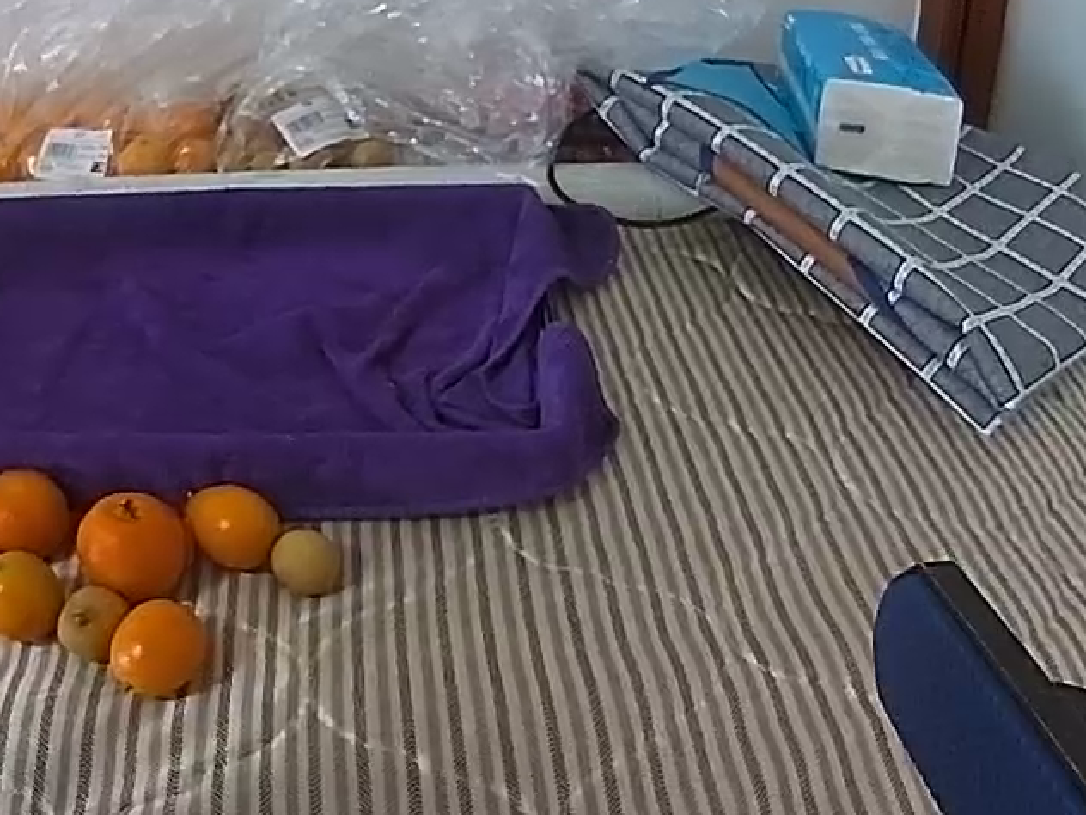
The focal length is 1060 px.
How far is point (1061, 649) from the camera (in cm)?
33.1
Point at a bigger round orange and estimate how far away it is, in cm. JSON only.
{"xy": [133, 537], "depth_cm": 37.0}
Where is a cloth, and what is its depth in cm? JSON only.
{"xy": [1002, 274], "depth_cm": 50.4}
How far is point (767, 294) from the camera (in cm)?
54.1
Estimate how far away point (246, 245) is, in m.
0.579
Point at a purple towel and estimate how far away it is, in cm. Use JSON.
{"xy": [353, 351], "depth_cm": 49.4}
